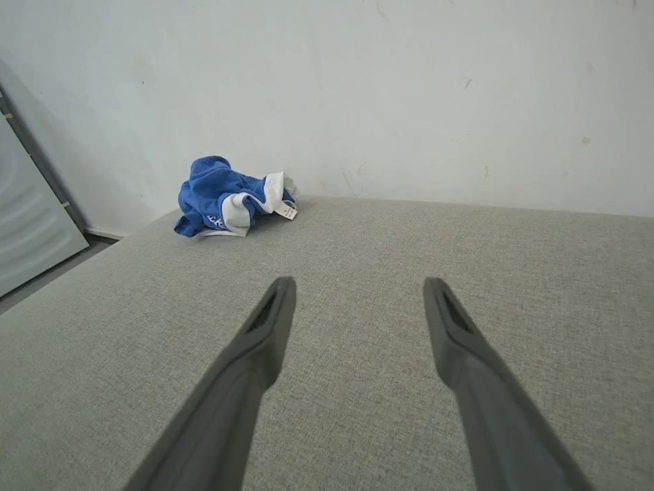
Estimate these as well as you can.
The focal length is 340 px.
Measured from the camera, the farther of the garment @ (230,197) and pixel (54,54) is pixel (54,54).
Between pixel (224,135) and pixel (613,153), the one lying at greater depth is pixel (224,135).
The depth at pixel (640,440) is 14.2 cm.
The vector from pixel (617,296) to the garment @ (230,197) has a length of 38.3 cm.
Pixel (304,338) and pixel (325,36) differ in depth, and the closer of them is pixel (304,338).
Pixel (617,296) sits 21.6 cm from the camera.
The 3D distance between pixel (325,36) and pixel (640,440) comes to 58.6 cm.
